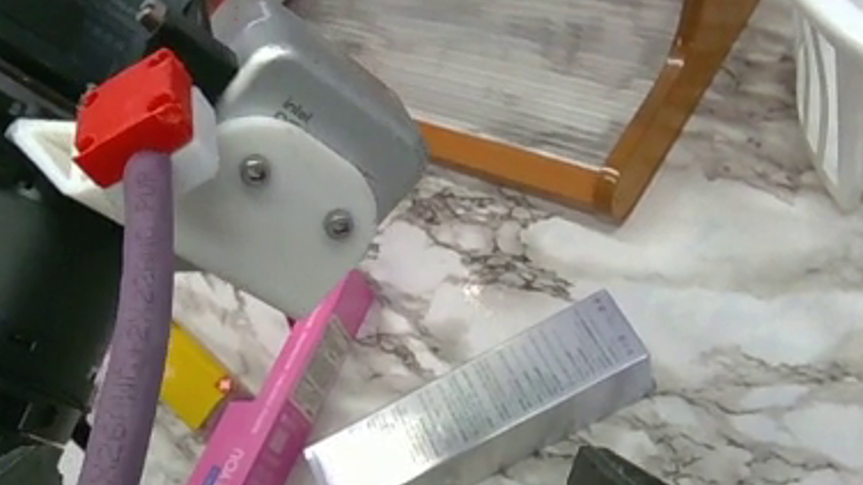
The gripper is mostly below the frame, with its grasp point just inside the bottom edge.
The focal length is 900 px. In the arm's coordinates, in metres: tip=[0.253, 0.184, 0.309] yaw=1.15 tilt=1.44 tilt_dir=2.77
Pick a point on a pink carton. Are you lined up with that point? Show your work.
Pink carton: at (255, 447)
Spot straight below the gripper: (309, 469)
Offset right in the image ≈ -0.140 m
Offset up in the image ≈ 0.143 m
Image right, in the arm's axes = (cos(yaw), sin(yaw)) = (cos(1.15), sin(1.15)) = (0.408, 0.913)
Image up, in the arm's axes = (-sin(yaw), cos(yaw)) = (-0.913, 0.408)
Move = offset right * image right + offset up * image up = -0.140 * (0.408, 0.913) + 0.143 * (-0.913, 0.408) = (-0.188, -0.069) m
Goal = tip + move = (0.253, 0.184) + (-0.188, -0.069) = (0.065, 0.115) m
Distance to move = sqrt((-0.188)^2 + (-0.069)^2) = 0.200 m
Lined up (within 0.02 m)? 0.200 >= 0.02, so no
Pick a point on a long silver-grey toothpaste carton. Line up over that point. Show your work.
Long silver-grey toothpaste carton: at (572, 368)
Spot straight below the gripper: (309, 469)
Offset right in the image ≈ 0.025 m
Offset up in the image ≈ 0.152 m
Image right, in the arm's axes = (cos(yaw), sin(yaw)) = (cos(1.15), sin(1.15)) = (0.408, 0.913)
Image up, in the arm's axes = (-sin(yaw), cos(yaw)) = (-0.913, 0.408)
Move = offset right * image right + offset up * image up = 0.025 * (0.408, 0.913) + 0.152 * (-0.913, 0.408) = (-0.129, 0.085) m
Goal = tip + move = (0.253, 0.184) + (-0.129, 0.085) = (0.124, 0.269) m
Distance to move = sqrt((-0.129)^2 + 0.085^2) = 0.154 m
Lined up already (within 0.02 m)? 0.154 >= 0.02, so no
